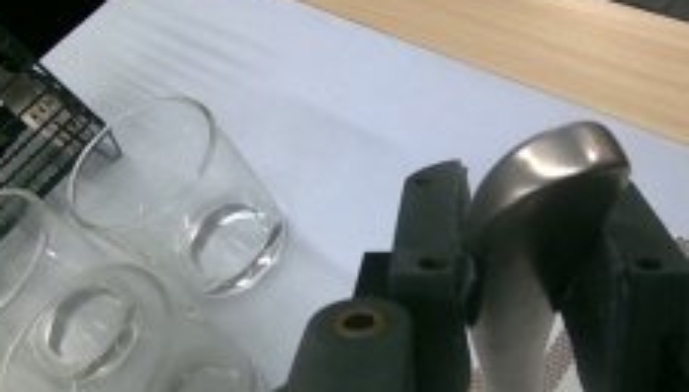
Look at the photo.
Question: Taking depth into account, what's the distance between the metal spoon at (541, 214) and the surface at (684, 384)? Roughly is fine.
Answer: about 26 mm

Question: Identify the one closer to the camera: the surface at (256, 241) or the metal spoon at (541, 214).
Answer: the metal spoon at (541, 214)

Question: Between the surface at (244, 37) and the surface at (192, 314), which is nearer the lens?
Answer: the surface at (192, 314)

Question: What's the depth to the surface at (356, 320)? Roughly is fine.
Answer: about 75 mm

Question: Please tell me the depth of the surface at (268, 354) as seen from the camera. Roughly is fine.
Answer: about 333 mm

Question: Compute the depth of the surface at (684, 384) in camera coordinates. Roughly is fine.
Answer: about 71 mm

